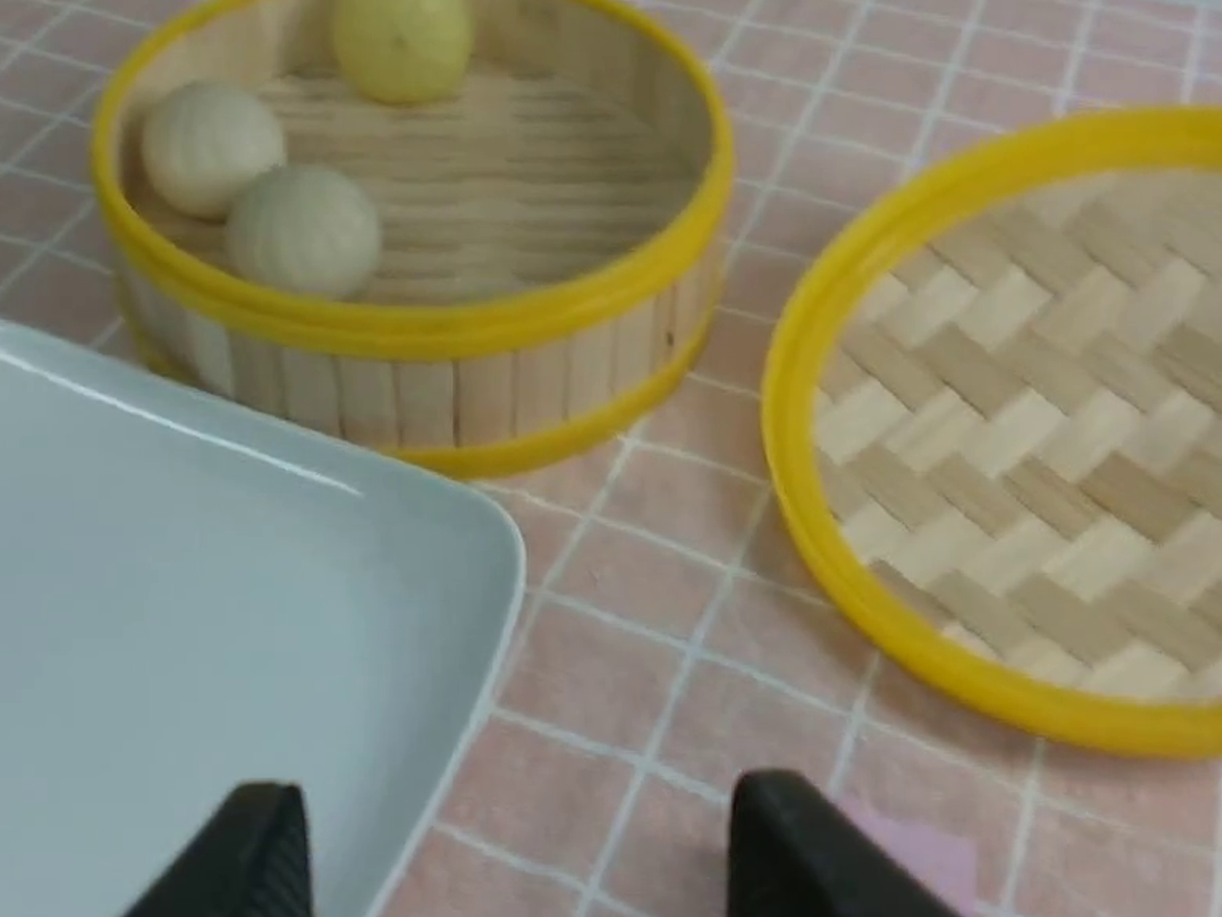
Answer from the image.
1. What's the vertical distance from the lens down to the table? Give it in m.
0.341 metres.
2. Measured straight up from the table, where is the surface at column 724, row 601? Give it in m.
0.000 metres.
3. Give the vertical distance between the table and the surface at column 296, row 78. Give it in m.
0.032 metres.
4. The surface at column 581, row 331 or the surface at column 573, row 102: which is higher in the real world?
The surface at column 581, row 331.
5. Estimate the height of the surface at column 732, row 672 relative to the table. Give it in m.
0.000 metres.
